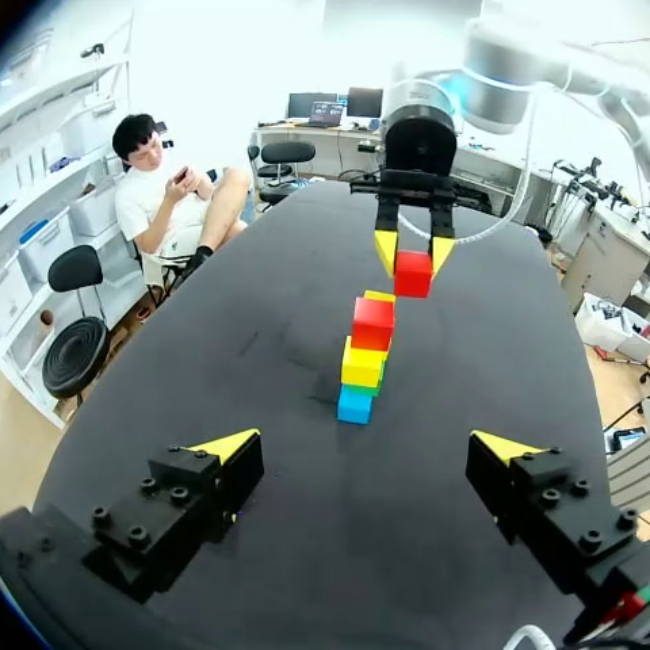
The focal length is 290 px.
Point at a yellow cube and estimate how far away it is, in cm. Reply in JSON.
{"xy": [360, 364], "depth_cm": 22.1}
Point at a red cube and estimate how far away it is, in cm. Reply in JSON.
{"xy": [373, 314], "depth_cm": 21.8}
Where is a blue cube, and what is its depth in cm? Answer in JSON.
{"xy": [355, 405], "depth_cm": 26.0}
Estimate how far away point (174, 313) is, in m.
0.356
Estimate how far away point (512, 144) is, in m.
2.063
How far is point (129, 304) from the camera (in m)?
1.210
